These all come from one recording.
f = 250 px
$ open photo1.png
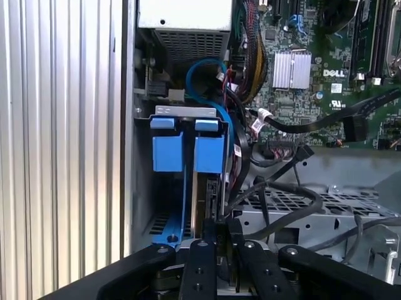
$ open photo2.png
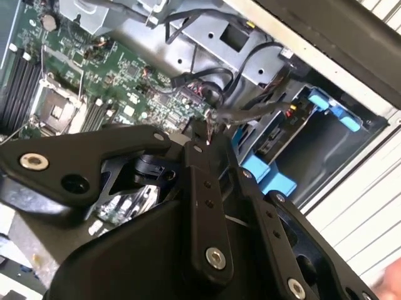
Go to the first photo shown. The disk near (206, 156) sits 181 millimeters from the camera.
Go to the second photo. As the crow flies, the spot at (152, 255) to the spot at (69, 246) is 21 millimeters.
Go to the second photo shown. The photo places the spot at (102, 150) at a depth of 84 millimeters.
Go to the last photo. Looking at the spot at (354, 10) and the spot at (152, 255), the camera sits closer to the spot at (152, 255).
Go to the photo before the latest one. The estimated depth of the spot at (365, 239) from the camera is 213 millimeters.
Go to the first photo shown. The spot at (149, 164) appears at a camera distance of 232 millimeters.
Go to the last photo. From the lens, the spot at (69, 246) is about 62 millimeters away.
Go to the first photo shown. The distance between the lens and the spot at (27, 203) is 348 millimeters.
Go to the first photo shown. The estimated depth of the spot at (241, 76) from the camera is 277 millimeters.
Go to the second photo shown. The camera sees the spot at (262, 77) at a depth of 250 millimeters.
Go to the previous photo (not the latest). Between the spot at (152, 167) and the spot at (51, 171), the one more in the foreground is the spot at (152, 167).
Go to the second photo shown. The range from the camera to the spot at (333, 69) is 175 millimeters.
